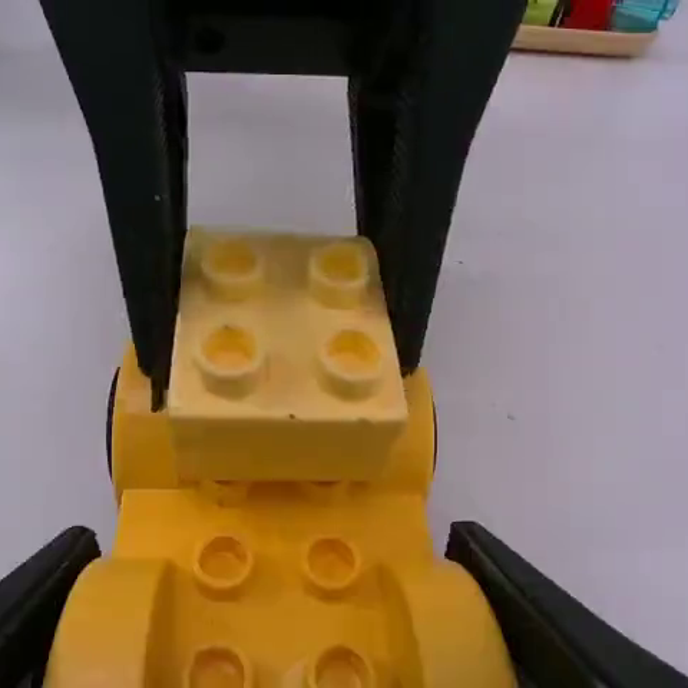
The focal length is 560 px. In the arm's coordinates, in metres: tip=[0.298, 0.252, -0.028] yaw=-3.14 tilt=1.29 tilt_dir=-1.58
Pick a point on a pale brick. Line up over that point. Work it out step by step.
Pale brick: at (287, 346)
Going straight down, the gripper lands at: (278, 556)
Gap right in the picture ≈ 0.000 m
Gap up in the picture ≈ 0.015 m
Picture right, in the arm's axes = (cos(yaw), sin(yaw)) = (cos(-3.14), sin(-3.14)) = (-1.000, -0.002)
Picture up, in the arm's axes = (-sin(yaw), cos(yaw)) = (0.002, -1.000)
Move = gap right * picture right + gap up * picture up = 0.000 * (-1.000, -0.002) + 0.015 * (0.002, -1.000) = (0.000, -0.015) m
Goal = tip + move = (0.298, 0.252) + (0.000, -0.015) = (0.298, 0.237) m
Length of the move = sqrt(0.000^2 + (-0.015)^2) = 0.015 m
Lined up before moving (within 0.02 m)? 0.015 < 0.02, so yes
